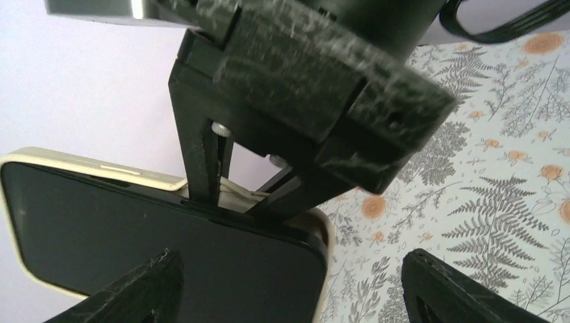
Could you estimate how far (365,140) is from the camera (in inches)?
2.38

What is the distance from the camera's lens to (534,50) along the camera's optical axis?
0.449m

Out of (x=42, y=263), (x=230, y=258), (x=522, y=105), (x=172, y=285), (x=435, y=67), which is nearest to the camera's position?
(x=172, y=285)

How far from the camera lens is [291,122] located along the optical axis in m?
0.061

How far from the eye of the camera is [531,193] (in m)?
0.341

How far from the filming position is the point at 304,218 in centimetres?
11.9

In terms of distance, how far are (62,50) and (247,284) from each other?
352 mm

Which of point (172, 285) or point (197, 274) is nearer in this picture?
point (172, 285)

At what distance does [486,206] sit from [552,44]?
0.291m

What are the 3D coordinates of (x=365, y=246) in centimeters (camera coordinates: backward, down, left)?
(-42.8, 12.7, -11.7)

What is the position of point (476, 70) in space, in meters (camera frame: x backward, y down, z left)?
(-0.492, -0.153, -0.326)

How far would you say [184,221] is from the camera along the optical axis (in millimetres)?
114

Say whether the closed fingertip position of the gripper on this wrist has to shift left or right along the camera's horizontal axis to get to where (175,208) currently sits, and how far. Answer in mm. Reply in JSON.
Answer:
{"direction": "left", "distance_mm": 45}

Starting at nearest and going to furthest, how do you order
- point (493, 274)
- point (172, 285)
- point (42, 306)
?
point (172, 285)
point (493, 274)
point (42, 306)

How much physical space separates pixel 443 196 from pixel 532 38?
312mm

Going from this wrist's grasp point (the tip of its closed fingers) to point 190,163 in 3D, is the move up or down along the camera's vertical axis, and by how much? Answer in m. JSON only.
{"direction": "up", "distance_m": 0.033}

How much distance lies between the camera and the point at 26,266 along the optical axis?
144 millimetres

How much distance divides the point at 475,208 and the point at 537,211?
0.197 feet

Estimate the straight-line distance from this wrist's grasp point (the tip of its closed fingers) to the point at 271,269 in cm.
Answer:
2.2

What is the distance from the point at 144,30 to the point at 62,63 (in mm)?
99

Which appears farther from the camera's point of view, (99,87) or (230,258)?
(99,87)

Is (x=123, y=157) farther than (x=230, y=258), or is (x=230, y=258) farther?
(x=123, y=157)

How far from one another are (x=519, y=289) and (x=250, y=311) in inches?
12.42

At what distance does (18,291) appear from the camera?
1.142ft

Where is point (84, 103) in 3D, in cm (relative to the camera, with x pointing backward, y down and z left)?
(-34.3, -6.8, 24.0)

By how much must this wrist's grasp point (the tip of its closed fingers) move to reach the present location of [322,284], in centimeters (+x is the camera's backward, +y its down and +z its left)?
(-1.8, 1.4, -1.2)

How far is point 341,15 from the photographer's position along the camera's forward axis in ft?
0.234
